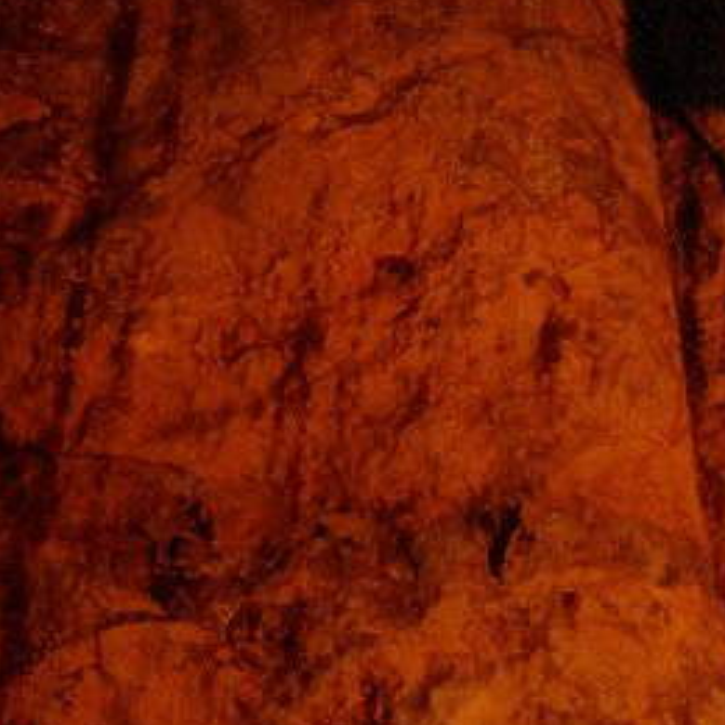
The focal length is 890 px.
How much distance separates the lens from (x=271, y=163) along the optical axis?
1.52 metres

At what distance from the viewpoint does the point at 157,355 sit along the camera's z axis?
1.41 meters

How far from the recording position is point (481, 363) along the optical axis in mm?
1443

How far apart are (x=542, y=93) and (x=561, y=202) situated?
0.21 m

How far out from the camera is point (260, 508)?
1365mm

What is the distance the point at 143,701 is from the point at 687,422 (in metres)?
1.03

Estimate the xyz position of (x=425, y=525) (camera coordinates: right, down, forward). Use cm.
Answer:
(10, 26, 137)

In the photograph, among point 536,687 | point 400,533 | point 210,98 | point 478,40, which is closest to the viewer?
point 536,687

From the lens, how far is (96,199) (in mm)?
1467

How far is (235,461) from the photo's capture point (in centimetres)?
138

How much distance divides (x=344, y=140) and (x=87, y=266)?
47 centimetres

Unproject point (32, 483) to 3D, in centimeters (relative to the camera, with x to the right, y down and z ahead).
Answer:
(-50, 19, 134)

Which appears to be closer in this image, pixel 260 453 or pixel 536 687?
pixel 536 687

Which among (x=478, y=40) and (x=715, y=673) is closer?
(x=715, y=673)

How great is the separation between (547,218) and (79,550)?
0.94 meters

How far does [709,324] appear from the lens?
1.63 m

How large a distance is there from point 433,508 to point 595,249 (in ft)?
1.79

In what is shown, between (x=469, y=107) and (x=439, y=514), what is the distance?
709mm

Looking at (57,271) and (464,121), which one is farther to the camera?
(464,121)

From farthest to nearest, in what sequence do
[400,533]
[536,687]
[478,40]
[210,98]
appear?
1. [478,40]
2. [210,98]
3. [400,533]
4. [536,687]

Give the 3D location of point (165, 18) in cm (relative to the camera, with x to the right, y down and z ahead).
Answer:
(-33, -58, 158)

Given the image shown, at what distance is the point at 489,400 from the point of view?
1.43 metres

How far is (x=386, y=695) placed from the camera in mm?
1280
